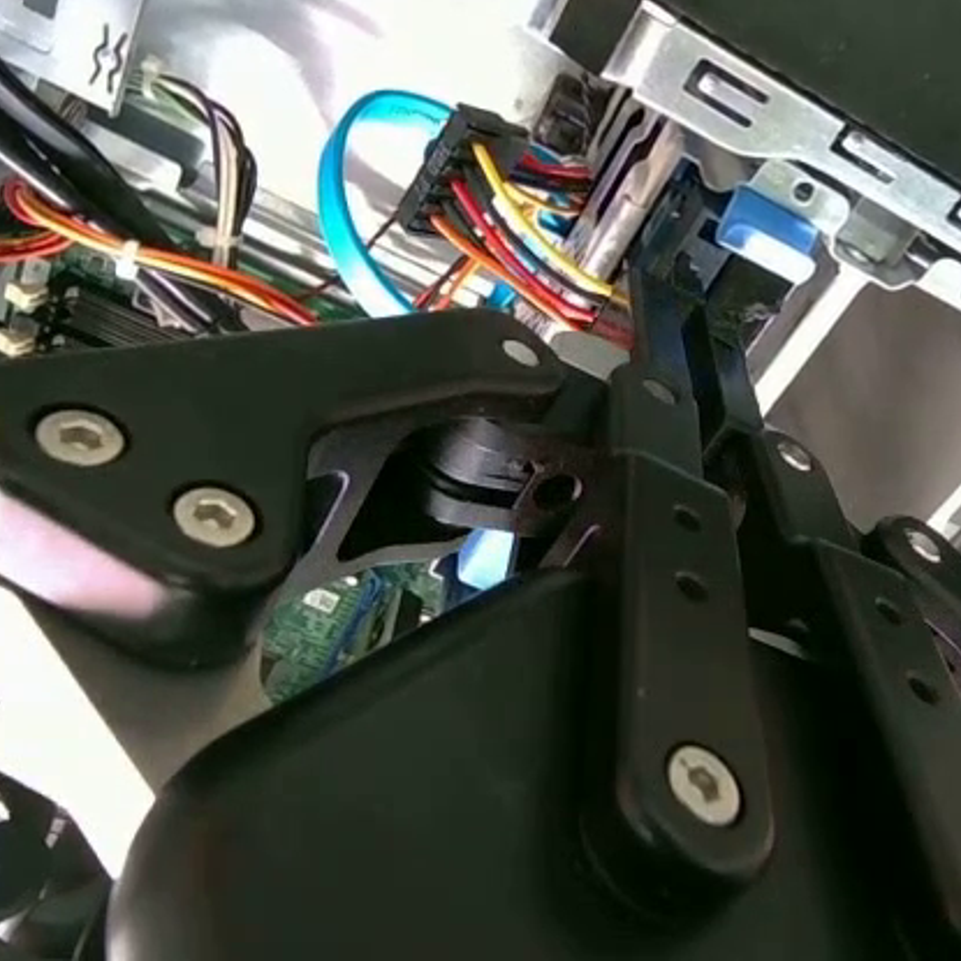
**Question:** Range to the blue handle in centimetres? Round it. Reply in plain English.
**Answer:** In camera coordinates, the blue handle has a depth of 15 centimetres.

